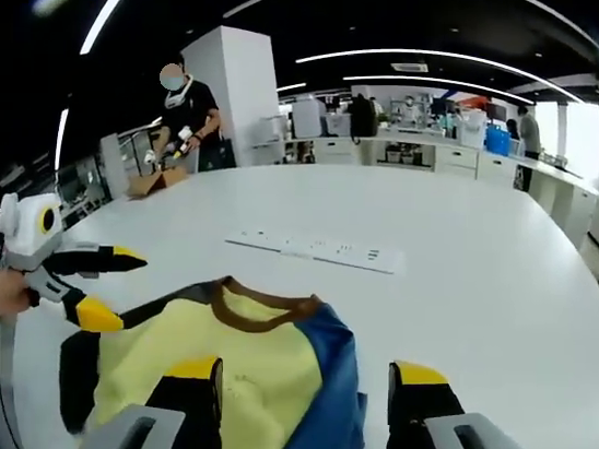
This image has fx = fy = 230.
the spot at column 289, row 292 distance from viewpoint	27 cm
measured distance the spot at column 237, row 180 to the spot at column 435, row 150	174 cm
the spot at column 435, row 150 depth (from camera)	172 cm
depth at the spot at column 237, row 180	85 cm
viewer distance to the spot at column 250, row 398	12 cm
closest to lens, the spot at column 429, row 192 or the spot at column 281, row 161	The spot at column 429, row 192
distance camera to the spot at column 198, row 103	131 cm
